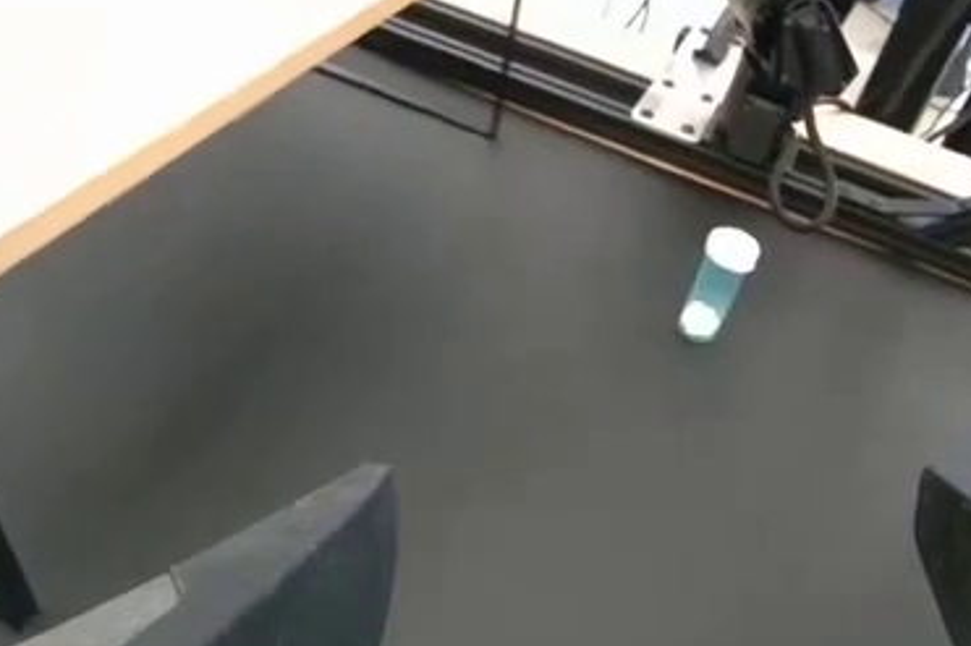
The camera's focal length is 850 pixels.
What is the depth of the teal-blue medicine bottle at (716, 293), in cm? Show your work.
True size ≈ 6.7 cm
Edges: (700, 341), (740, 227)
Size in pixels = √((740 - 700)² + (341 - 227)²) = 121 px
Distance from the camera = focal length · true size / size in pixels = 850 · 6.7 / 121 = 47.1 cm
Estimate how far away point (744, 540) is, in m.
0.387
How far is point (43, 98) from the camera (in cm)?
26.5
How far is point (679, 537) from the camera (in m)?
0.381
